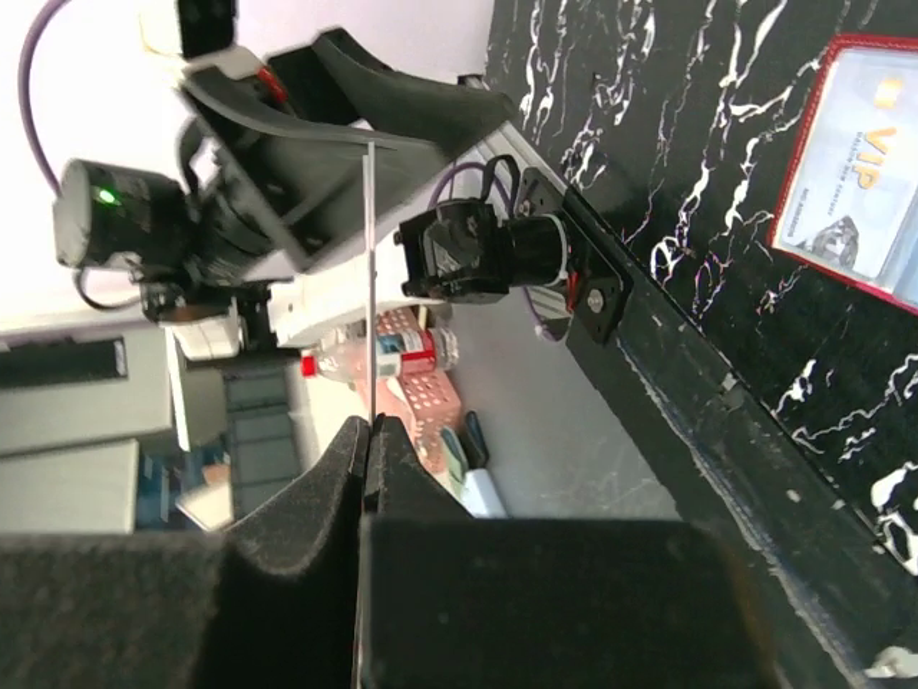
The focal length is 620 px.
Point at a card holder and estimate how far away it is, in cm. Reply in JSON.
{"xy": [895, 200], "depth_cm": 26.6}
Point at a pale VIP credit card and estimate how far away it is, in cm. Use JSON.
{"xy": [891, 94], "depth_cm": 26.2}
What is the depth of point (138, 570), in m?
0.03
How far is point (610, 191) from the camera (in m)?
0.49
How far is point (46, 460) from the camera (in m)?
2.93
